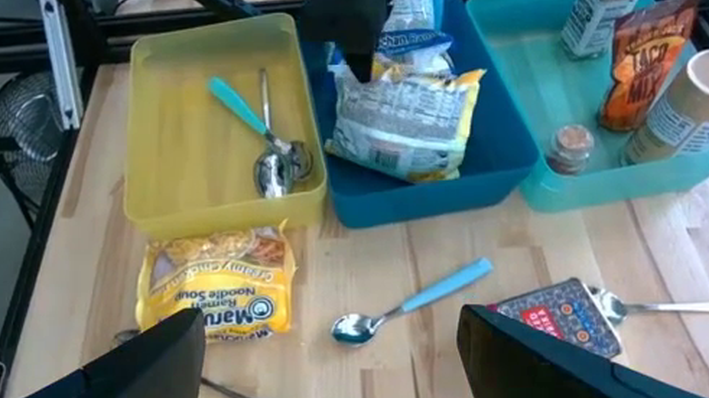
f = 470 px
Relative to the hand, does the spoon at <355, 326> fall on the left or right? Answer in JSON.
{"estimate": "right"}
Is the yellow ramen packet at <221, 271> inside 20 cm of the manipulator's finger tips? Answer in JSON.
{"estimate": false}
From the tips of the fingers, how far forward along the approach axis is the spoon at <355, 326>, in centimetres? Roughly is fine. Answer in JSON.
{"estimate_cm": 26}
